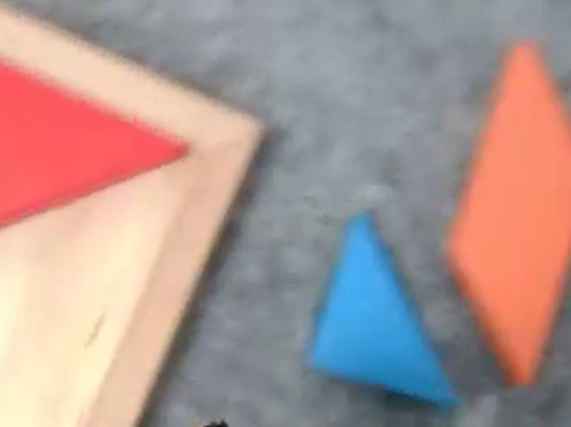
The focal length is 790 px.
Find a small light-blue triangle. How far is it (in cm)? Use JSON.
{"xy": [373, 319], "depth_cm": 17.1}
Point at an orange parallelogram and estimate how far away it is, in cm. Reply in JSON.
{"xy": [522, 205], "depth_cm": 17.2}
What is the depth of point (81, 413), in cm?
17.5
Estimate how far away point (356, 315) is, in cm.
17.1
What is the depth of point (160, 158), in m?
0.169
